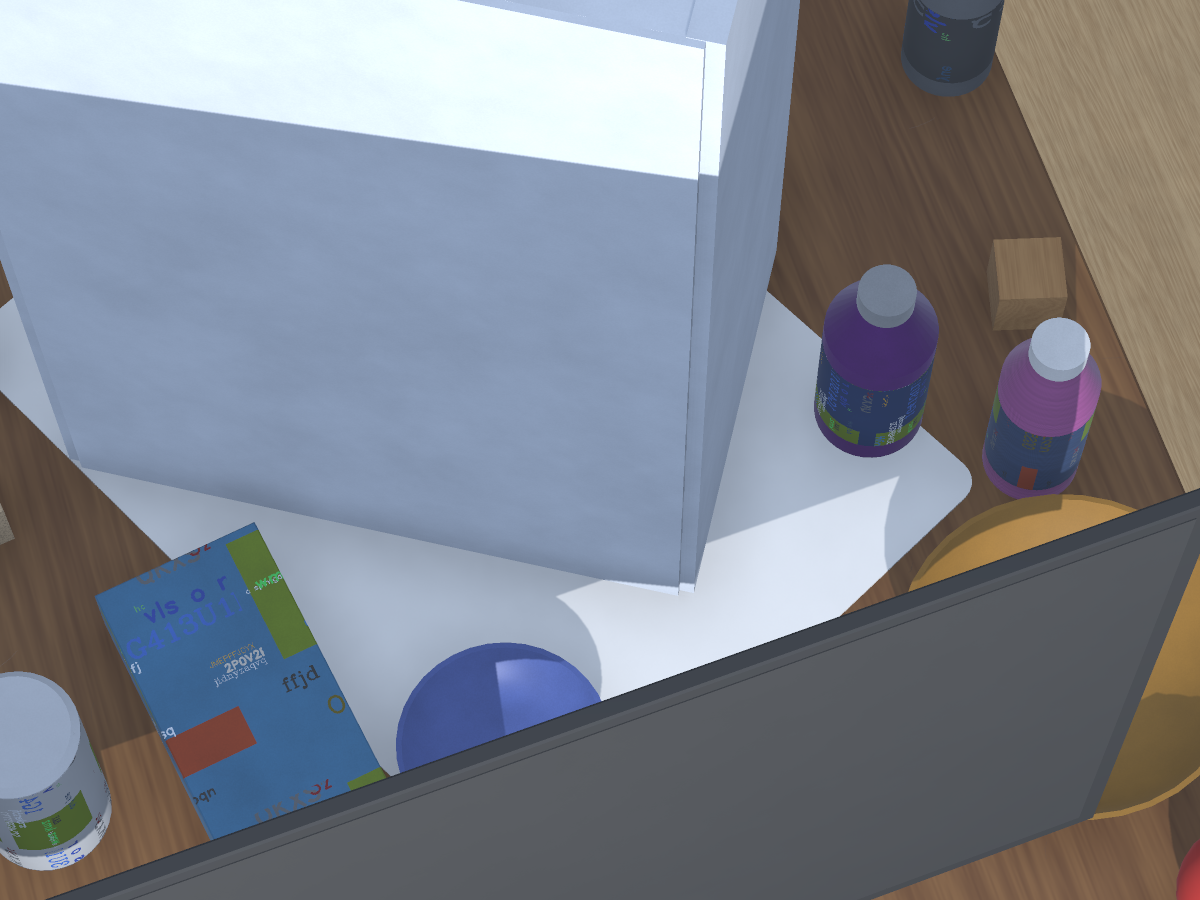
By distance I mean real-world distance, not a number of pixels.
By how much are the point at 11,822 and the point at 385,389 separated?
28.4 cm

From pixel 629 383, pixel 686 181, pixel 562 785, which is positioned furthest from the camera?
pixel 629 383

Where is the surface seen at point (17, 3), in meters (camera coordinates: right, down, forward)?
(-0.241, -0.185, 1.387)

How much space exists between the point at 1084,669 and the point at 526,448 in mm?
375

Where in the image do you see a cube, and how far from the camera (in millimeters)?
(1026, 282), 1836 millimeters

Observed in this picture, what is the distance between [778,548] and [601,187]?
0.439 meters

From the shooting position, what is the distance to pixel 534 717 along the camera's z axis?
5.785 ft

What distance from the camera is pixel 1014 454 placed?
1777 mm

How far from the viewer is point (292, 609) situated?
1.750 m

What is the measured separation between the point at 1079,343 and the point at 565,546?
11.40 inches

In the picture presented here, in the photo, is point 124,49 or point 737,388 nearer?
point 124,49

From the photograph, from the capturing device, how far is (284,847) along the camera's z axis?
1227 millimetres

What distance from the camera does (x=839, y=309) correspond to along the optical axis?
174.7cm

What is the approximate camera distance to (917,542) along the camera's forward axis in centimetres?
181.0

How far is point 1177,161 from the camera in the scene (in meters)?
2.773

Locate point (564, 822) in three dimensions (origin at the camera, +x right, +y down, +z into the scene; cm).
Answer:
(-1.4, 14.7, 132.0)

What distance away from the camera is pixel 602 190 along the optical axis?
4.640 ft

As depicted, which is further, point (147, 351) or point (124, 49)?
point (147, 351)
